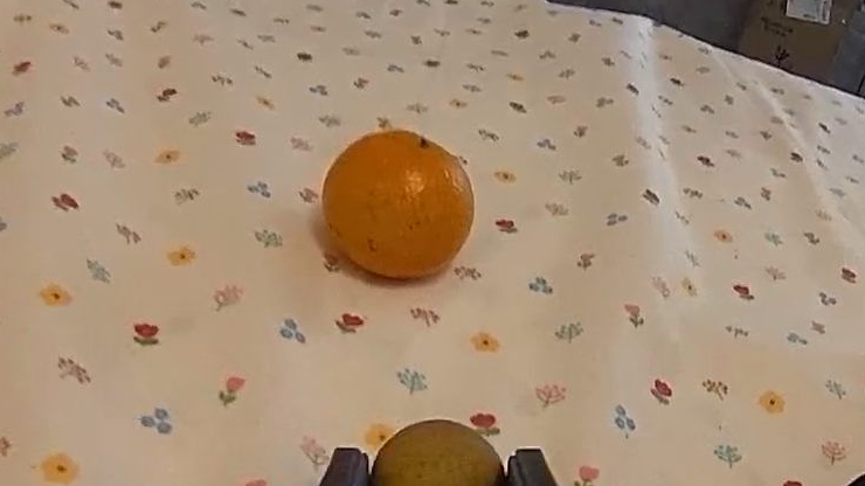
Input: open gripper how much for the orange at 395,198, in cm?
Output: 4 cm.
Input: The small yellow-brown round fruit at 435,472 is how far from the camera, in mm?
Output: 148 mm.
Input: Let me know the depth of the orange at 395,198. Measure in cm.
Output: 23 cm.
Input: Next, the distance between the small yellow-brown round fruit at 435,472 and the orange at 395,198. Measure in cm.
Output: 10 cm.
